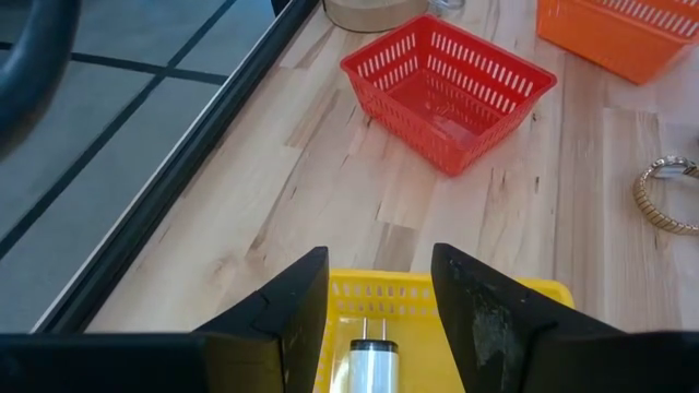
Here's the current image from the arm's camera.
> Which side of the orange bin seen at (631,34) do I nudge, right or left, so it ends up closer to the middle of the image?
Right
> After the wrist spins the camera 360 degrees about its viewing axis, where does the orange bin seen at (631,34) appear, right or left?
Right
